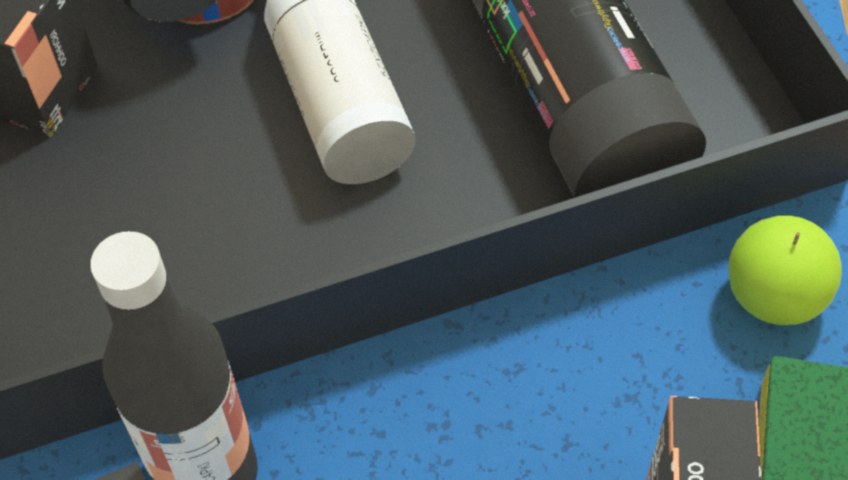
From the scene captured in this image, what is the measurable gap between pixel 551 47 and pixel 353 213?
16.4 centimetres

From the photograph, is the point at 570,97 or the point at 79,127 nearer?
the point at 570,97

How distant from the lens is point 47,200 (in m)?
0.91

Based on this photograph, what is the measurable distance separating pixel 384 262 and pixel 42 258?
0.781 ft

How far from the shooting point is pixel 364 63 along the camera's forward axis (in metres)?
0.89

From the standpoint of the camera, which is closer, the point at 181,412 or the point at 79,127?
the point at 181,412

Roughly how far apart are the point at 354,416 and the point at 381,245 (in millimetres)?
118

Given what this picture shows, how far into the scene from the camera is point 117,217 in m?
0.90

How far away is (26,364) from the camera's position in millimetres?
841

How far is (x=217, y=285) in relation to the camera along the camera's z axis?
0.87 meters

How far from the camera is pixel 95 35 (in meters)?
0.98

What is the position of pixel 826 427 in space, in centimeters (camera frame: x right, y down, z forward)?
(22.4, 10.5, 77.5)

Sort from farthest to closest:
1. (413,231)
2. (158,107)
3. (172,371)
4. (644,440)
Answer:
1. (158,107)
2. (413,231)
3. (644,440)
4. (172,371)

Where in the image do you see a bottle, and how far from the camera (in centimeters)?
[168,371], 65.7 centimeters

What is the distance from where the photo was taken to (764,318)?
825mm

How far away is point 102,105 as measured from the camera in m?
0.95

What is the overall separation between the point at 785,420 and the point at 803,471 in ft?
0.10

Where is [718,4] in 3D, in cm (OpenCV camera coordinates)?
(20.8, -16.7, 98.4)
